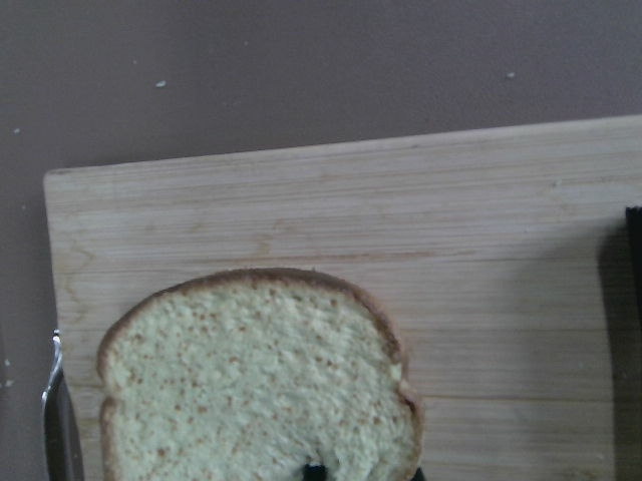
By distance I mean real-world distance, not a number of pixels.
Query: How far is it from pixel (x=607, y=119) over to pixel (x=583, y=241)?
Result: 0.038 m
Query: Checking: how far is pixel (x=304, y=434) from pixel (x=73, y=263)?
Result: 0.112 m
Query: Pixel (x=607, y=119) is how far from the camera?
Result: 0.142 m
